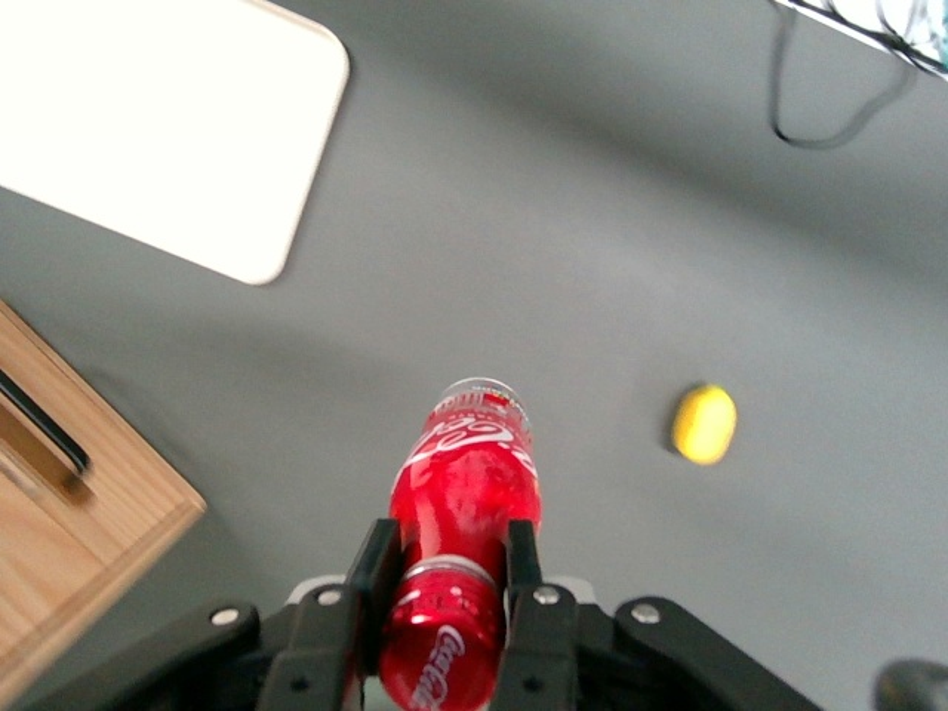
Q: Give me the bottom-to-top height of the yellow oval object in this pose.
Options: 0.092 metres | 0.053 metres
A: 0.053 metres
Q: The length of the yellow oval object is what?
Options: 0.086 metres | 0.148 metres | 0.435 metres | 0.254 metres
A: 0.086 metres
